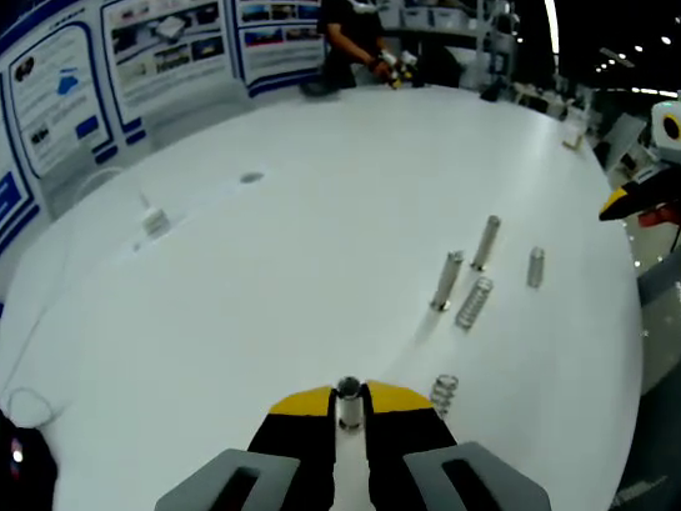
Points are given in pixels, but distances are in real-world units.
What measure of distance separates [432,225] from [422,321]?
0.129m

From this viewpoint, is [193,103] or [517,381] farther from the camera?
[193,103]

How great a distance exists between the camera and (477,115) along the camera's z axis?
74.3 cm

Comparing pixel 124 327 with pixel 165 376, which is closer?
pixel 165 376

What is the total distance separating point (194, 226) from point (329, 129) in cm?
40.5

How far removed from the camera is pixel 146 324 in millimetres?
205

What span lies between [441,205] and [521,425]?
26.3 cm

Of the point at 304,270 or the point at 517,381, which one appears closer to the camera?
the point at 517,381

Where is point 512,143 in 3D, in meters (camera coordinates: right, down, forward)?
(0.439, -0.292, 0.532)

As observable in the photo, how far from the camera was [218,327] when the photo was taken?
20.3 centimetres

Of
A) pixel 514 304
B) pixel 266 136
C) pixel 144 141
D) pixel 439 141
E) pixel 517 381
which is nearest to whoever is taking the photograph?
pixel 517 381

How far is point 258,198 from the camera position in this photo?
0.354 meters

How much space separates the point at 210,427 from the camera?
0.459ft

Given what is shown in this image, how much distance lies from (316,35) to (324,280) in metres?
2.696

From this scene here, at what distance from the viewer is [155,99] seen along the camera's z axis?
4.218ft

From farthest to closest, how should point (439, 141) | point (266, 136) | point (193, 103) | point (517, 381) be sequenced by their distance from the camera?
point (193, 103), point (266, 136), point (439, 141), point (517, 381)

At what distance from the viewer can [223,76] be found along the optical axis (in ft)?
5.165

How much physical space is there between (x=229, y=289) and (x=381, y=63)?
129.7 centimetres

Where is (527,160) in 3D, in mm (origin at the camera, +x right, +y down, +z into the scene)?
(407, -211, 447)

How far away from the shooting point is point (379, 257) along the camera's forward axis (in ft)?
0.831

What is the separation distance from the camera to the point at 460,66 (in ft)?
5.505

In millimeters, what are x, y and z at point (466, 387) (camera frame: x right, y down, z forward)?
(88, 92, 153)

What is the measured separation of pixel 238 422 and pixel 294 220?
0.734ft
